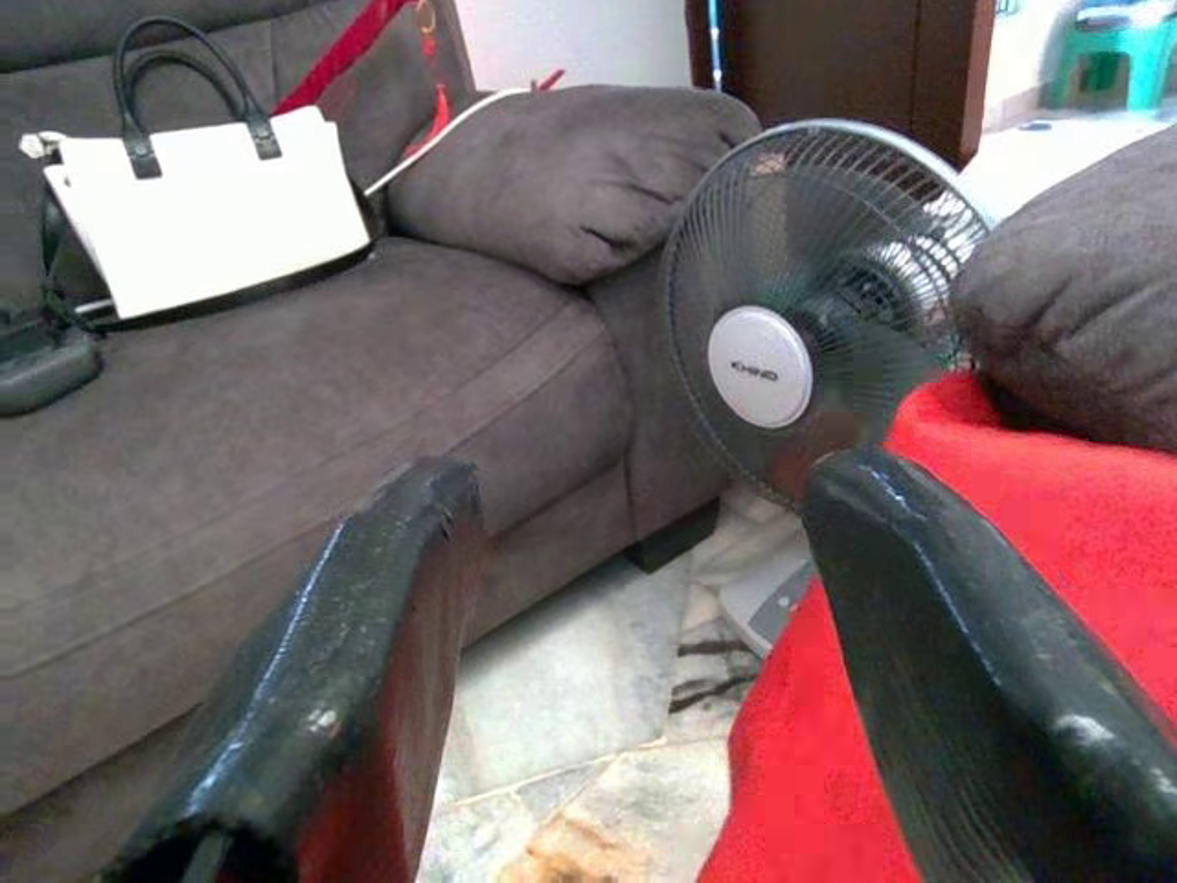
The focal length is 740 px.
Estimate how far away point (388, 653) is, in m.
0.061
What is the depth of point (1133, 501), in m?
0.280
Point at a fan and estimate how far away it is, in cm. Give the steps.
Position in the image: (810, 304)
Endpoints: (690, 399), (949, 167)
Apparent span = sqrt((949 - 690)**2 + (399 - 167)**2) = 348 px
Real span ~ 28.4 cm
Distance from the camera = focal length * real span / apparent span = 740 * 28.4 / 348 = 60.4 cm
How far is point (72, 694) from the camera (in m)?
0.552
